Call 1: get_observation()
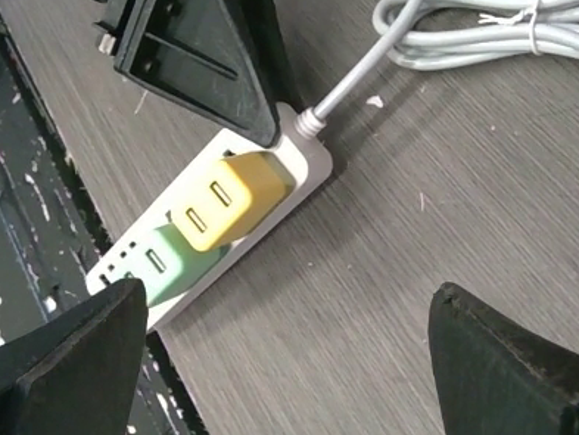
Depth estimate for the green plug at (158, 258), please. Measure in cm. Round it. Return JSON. {"answer_cm": 32}
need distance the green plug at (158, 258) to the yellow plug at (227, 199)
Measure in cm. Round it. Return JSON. {"answer_cm": 6}
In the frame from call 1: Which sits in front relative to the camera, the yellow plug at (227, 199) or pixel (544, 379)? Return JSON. {"answer": "pixel (544, 379)"}
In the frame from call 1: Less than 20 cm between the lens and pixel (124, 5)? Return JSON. {"answer": false}
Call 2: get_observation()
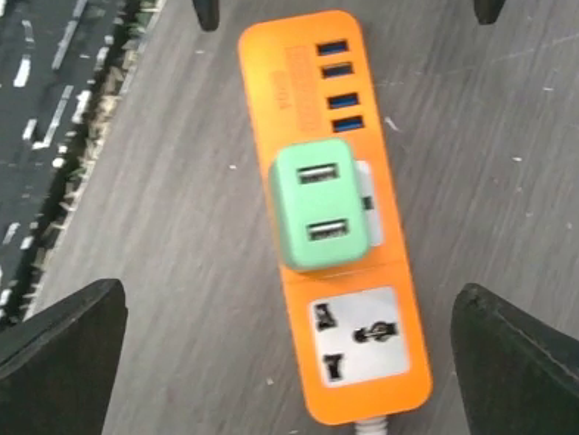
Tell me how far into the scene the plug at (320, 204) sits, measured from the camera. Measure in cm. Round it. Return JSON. {"answer_cm": 20}
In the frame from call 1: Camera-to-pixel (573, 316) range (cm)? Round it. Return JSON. {"answer_cm": 28}
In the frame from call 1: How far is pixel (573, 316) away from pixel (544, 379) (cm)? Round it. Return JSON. {"answer_cm": 22}
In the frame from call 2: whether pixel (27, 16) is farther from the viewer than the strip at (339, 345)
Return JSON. {"answer": true}
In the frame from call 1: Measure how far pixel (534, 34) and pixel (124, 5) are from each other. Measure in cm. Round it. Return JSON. {"answer_cm": 19}
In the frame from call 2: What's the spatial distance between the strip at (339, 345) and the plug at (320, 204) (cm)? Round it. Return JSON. {"answer_cm": 7}
